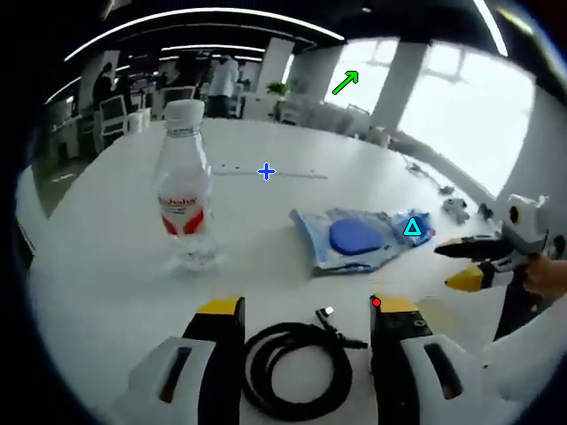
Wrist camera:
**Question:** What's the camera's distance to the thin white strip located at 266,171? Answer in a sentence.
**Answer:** The camera is separated from the thin white strip located at 266,171 by 16.7 in.

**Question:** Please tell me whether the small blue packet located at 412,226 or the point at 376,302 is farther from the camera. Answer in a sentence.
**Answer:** In this photo, of the small blue packet located at 412,226 and the point at 376,302, the more distant one is the small blue packet located at 412,226.

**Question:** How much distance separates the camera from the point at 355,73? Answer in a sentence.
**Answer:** The point at 355,73 appears at a camera distance of 110.4 in.

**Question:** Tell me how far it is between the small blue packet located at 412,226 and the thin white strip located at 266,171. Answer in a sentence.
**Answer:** The vector from the small blue packet located at 412,226 to the thin white strip located at 266,171 has a length of 14.2 in.

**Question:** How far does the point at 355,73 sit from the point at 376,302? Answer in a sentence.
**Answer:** The point at 376,302 and the point at 355,73 sit about 162.2 in from each other.

